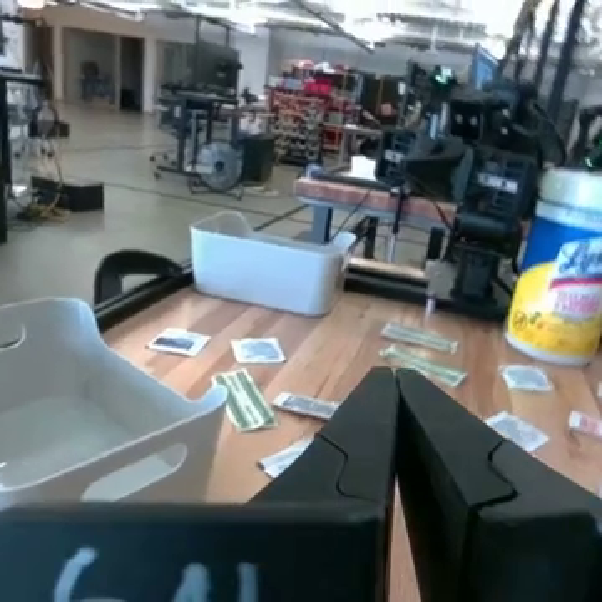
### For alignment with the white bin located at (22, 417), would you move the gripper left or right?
Hmm, left.

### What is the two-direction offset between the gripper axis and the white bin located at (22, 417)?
Shift 25.3 centimeters to the left and 15.5 centimeters down.

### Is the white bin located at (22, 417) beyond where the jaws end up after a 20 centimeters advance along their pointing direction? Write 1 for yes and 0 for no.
1

